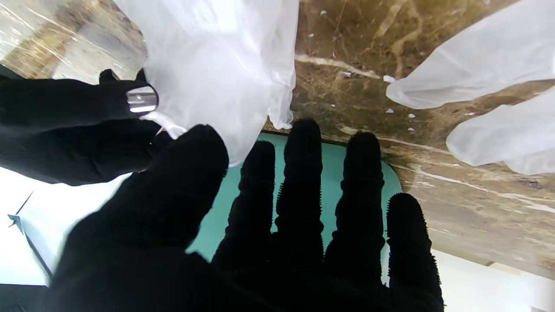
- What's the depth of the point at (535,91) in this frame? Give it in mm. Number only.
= 99
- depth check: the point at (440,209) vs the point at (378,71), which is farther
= point at (440,209)
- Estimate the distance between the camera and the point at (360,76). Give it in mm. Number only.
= 135
